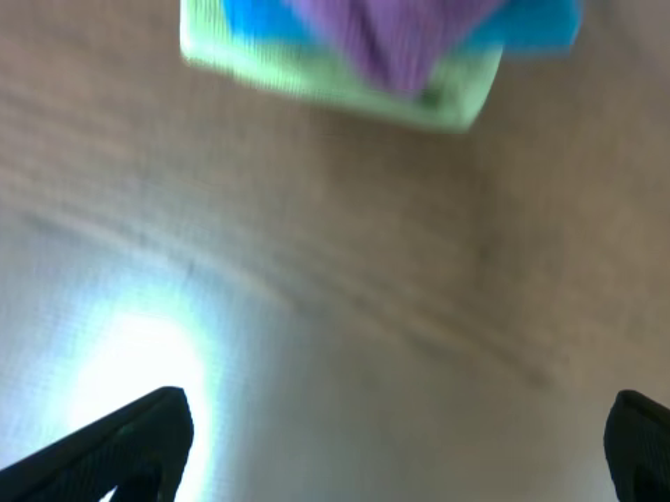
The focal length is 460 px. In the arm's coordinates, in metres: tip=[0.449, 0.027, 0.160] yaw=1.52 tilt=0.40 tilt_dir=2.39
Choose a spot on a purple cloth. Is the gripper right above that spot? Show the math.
Purple cloth: pixel (391, 34)
Where the gripper would land: (313, 267)
Error right in the picture ≈ 0.017 m
Error up in the picture ≈ 0.097 m
Picture right, in the arm's axes = (cos(yaw), sin(yaw)) = (cos(1.52), sin(1.52)) = (0.051, 0.999)
Picture up, in the arm's axes = (-sin(yaw), cos(yaw)) = (-0.999, 0.051)
Move = error right × picture right + error up × picture up = 0.017 × (0.051, 0.999) + 0.097 × (-0.999, 0.051) = (-0.096, 0.022) m
Goal = tip + move = (0.449, 0.027) + (-0.096, 0.022) = (0.353, 0.049) m
Length of the move = √((-0.096)² + 0.022²) = 0.098 m
Lined up (within 0.02 m)? 0.098 ≥ 0.02, so no
